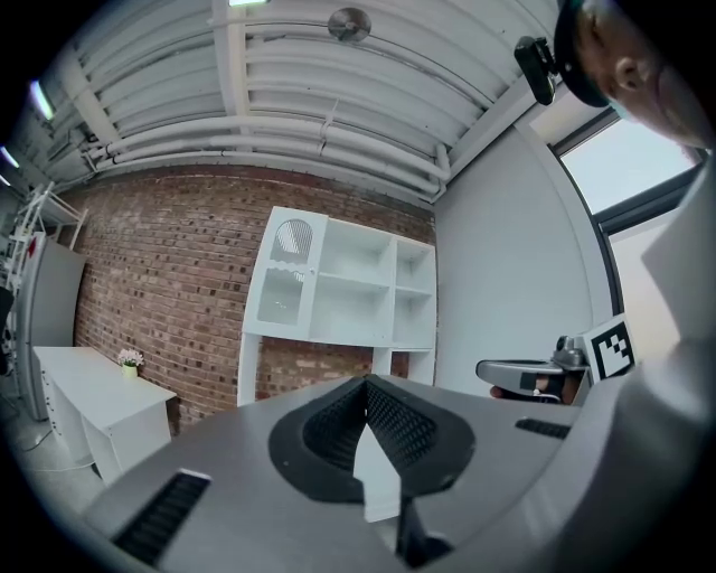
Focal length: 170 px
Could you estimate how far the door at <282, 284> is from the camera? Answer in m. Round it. 0.74 metres
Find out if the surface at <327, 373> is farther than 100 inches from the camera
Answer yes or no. No
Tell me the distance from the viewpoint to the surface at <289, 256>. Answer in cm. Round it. 76 centimetres
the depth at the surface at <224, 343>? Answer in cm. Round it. 84 centimetres
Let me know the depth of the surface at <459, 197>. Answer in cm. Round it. 124 centimetres
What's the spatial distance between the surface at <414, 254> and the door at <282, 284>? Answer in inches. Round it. 33 inches
